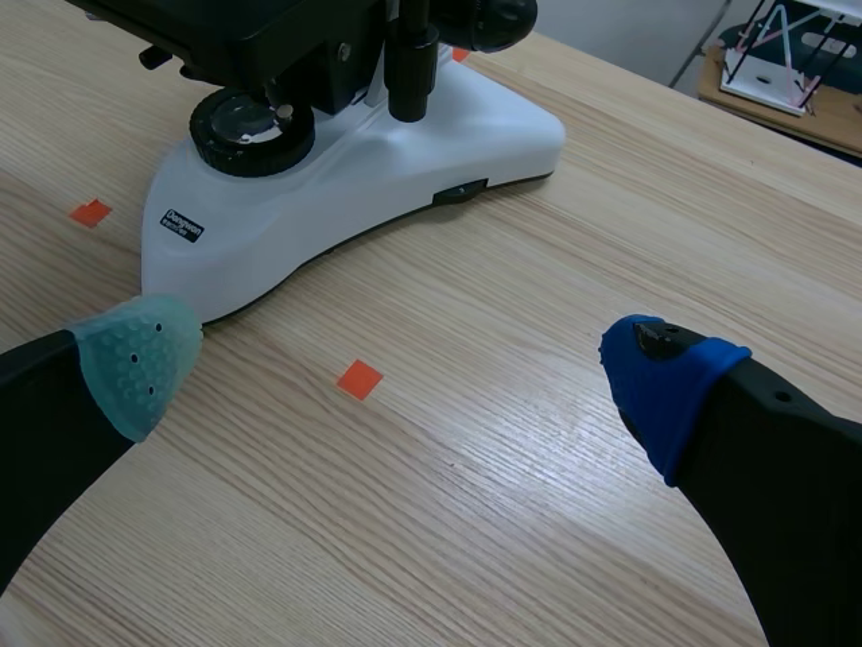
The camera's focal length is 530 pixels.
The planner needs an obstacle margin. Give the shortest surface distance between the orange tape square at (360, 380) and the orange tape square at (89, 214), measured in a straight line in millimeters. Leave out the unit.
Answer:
197
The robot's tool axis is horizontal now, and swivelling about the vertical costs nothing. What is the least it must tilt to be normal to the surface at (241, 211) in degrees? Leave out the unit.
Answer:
61
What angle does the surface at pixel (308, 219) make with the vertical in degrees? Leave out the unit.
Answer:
5
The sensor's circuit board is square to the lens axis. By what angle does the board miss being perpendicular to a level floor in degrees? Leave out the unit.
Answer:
59
